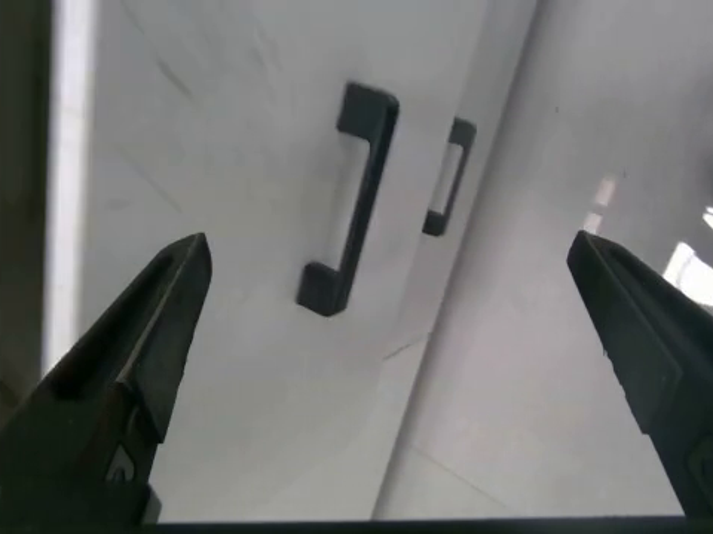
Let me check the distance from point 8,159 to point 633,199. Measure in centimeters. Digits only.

55

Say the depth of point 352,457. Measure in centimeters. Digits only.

48

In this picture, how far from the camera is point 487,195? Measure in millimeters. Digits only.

604

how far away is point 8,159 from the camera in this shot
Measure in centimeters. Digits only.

16

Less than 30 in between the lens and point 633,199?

yes

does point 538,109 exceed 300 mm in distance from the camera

yes

